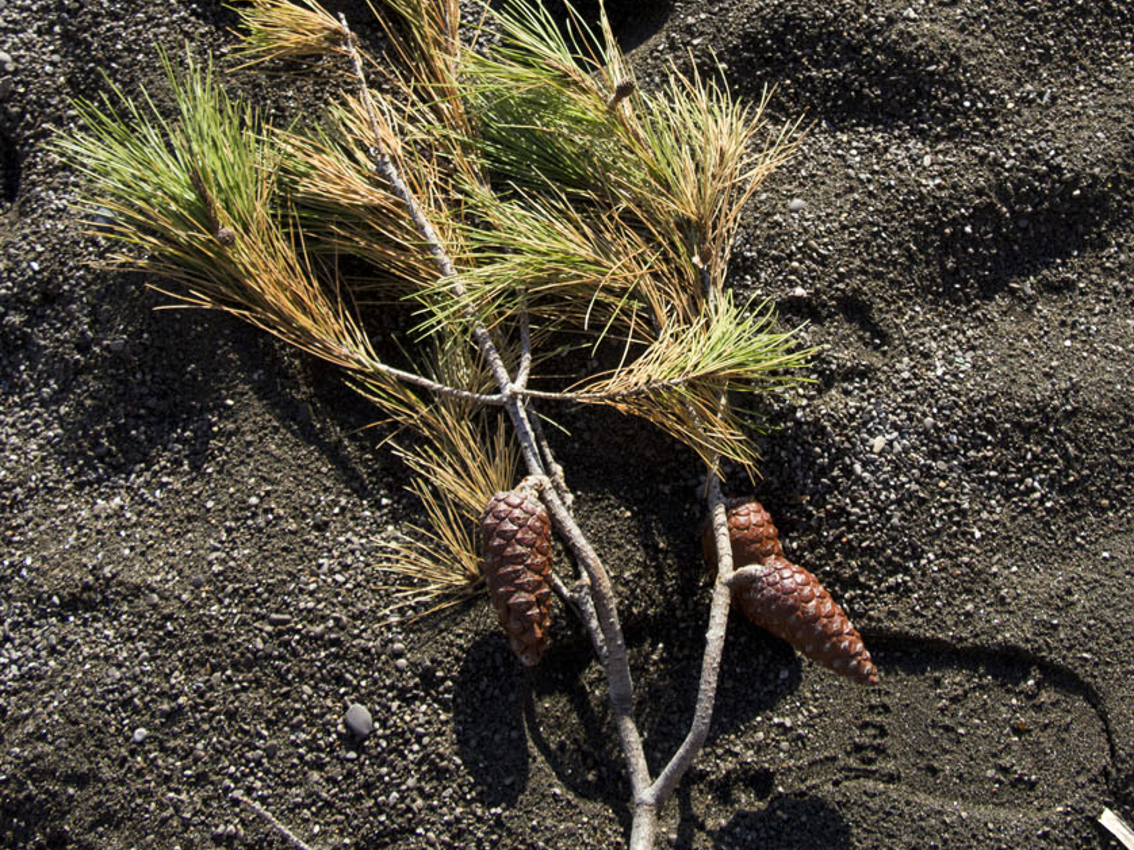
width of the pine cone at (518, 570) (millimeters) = 28
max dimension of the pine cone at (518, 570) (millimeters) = 77
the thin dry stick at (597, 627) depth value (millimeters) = 713
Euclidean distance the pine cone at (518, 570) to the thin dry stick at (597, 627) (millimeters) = 58
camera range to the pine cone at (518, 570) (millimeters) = 680
